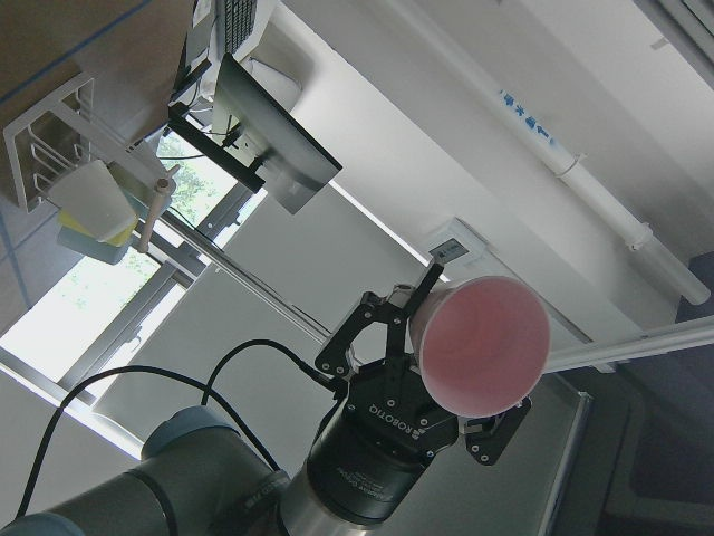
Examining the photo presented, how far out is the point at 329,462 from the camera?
0.403 meters

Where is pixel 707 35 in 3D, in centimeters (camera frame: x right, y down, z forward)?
(33.3, -22.4, 49.0)

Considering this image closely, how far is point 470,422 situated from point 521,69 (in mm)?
2669

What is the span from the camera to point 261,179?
1.266 metres

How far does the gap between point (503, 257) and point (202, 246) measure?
184.1 cm

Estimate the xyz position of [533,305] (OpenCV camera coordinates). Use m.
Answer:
(0.119, 0.023, 0.350)

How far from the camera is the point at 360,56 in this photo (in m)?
2.355

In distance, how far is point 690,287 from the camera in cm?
275.1

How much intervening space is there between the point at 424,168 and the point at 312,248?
771 mm

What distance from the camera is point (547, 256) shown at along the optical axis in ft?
8.612

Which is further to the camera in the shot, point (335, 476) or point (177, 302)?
point (177, 302)

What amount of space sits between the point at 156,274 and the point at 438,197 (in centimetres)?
151.6

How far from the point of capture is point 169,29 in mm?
796

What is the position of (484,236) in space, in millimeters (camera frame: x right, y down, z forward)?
(669, -183, 2732)

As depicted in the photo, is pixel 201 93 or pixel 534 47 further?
pixel 534 47

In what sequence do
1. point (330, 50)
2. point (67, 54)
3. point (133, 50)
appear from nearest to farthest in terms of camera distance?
point (67, 54) < point (133, 50) < point (330, 50)

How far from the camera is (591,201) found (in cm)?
263.9

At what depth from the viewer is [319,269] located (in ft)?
9.486

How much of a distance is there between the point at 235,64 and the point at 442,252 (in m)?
2.057

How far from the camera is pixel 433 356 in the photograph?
0.387 meters

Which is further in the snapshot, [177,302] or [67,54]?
[177,302]

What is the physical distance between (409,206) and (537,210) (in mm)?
663

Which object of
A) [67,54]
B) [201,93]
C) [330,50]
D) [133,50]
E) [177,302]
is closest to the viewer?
[67,54]
